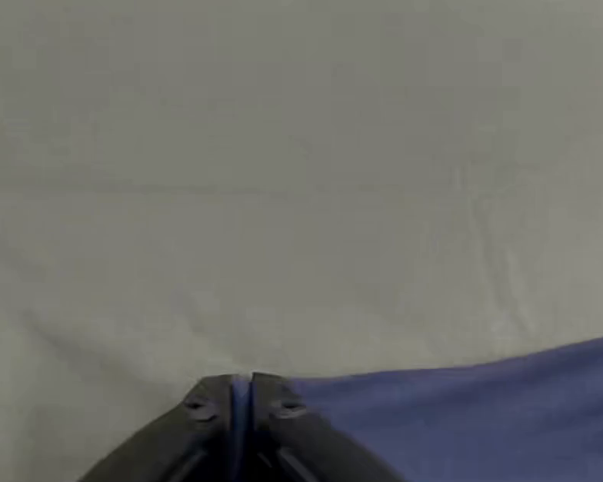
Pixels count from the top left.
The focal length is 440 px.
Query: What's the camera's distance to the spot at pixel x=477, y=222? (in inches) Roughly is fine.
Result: The spot at pixel x=477, y=222 sits about 9 in away.
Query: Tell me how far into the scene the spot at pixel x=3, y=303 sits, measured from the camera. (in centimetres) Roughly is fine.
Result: The depth is 18 cm.
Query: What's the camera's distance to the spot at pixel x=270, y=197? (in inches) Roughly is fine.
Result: Its depth is about 9 in.
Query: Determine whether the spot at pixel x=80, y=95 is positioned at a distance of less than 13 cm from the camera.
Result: No.
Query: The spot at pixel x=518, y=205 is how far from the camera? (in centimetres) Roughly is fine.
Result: Looks like 24 cm.
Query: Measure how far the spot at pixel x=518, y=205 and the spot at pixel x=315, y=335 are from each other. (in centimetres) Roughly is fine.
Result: Straight line: 14 cm.
